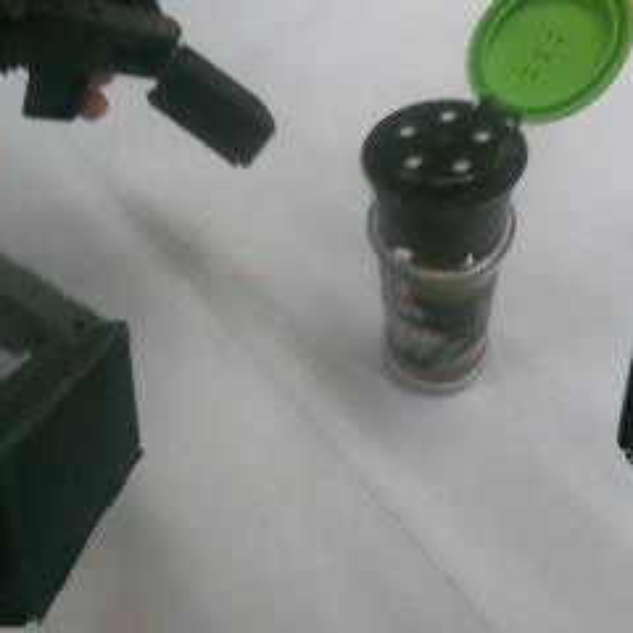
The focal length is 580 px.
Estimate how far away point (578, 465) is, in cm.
19.7
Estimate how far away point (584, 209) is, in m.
0.257
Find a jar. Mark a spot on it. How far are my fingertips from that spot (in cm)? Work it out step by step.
Where the fingertips would meet: pixel (371, 349), depth ~ 11.2 cm
Jar: pixel (441, 265), depth ~ 15.4 cm
Ahead = object depth - fingertip depth = 15.4 - 11.2 = 4.2 cm
Right of the fingertips ~ 2.2 cm
Down from the fingertips ~ -2.0 cm
Straight-line distance = sqrt(ahead**2 + right**2 + down**2) = sqrt(4.2**2 + 2.2**2 + (-2.0)**2) = 5.1 cm
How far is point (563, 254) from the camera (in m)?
0.246
